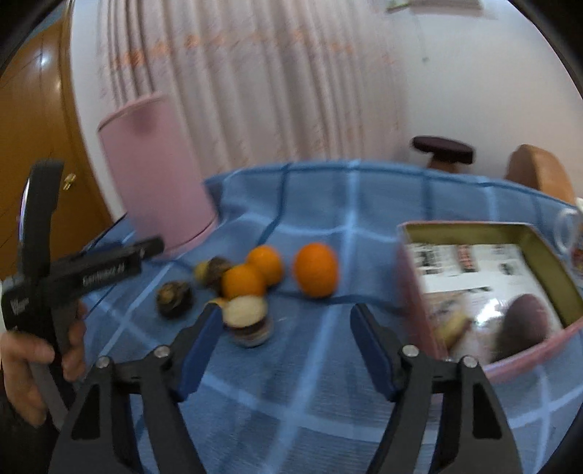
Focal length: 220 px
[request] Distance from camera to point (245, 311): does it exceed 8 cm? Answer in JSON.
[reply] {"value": true}
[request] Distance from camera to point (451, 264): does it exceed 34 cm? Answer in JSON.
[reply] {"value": false}
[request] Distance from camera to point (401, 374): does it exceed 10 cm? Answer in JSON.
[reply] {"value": false}
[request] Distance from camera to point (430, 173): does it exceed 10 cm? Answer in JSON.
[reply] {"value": true}
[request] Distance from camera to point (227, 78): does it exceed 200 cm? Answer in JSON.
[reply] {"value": false}
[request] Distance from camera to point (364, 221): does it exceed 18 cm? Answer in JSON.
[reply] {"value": true}
